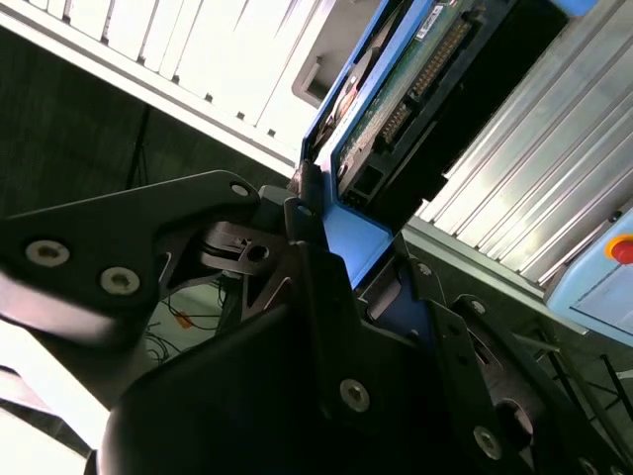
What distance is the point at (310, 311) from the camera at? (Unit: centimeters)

7.8 cm

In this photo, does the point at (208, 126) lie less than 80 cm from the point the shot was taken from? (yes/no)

yes

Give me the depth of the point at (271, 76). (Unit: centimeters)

42.8 cm

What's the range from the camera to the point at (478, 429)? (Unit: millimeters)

73 mm

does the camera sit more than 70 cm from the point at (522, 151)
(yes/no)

no

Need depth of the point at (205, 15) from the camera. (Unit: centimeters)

39.7 cm

